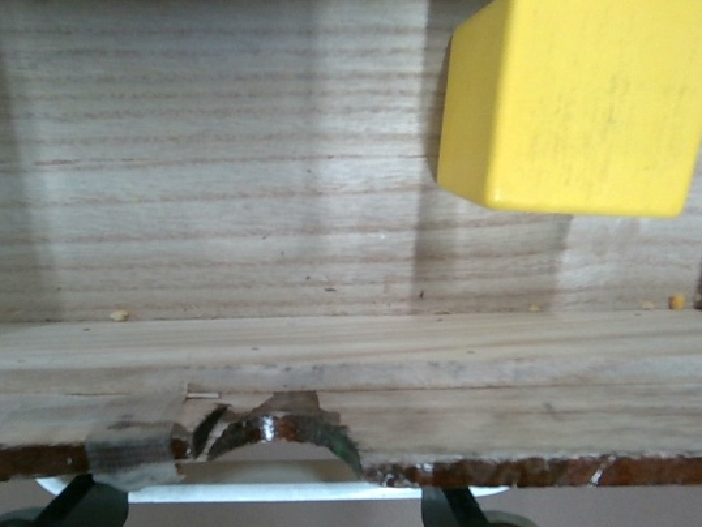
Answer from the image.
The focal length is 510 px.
hand lined up w/ the drawer near x=210, y=202 to within 5cm?
(A) Yes (B) No
Answer:
(B)
Which vertical adjustment, up or down in the camera picture, aims the jaws straight at the handle near x=275, y=492?
(A) down (B) up
Answer:
(A)
Where does the block near x=574, y=97 lie vertically with respect to the gripper's line of approach, according to the wrist camera?
(A) down: 11.3cm (B) up: 11.3cm
Answer:
(B)
Forward gap along the gripper's axis between gripper tips and the handle near x=275, y=492?
(A) 4.0cm (B) 6.1cm
Answer:
(A)
Looking at the gripper, is the block near x=574, y=97 off to its left or its right?
(A) left (B) right
Answer:
(B)
